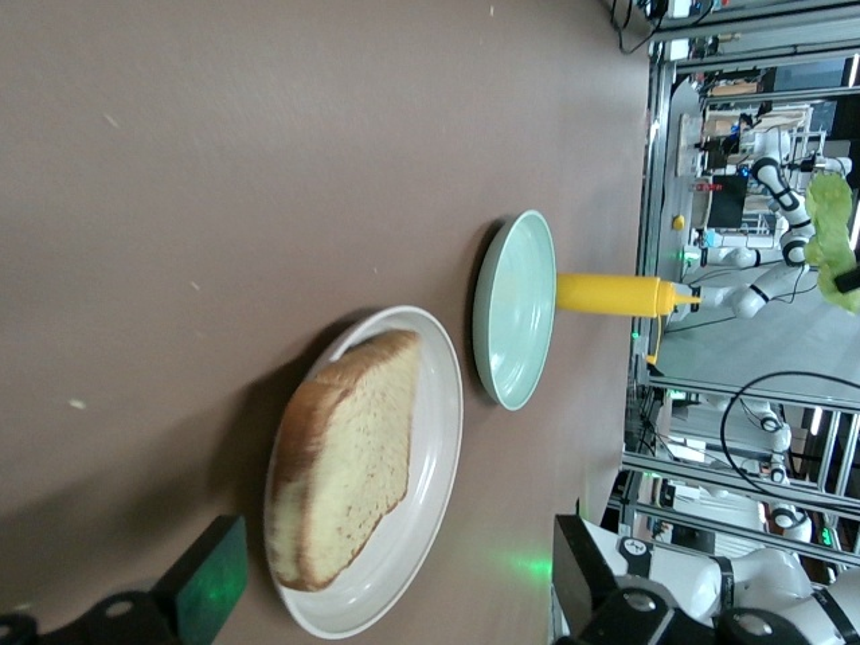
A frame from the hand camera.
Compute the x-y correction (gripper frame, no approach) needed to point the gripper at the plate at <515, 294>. Right 3.7 inches, up 2.5 inches
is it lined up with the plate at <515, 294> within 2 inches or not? No
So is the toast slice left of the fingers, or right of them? Left
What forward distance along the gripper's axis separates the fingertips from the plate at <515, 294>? Roughly 15.4 inches
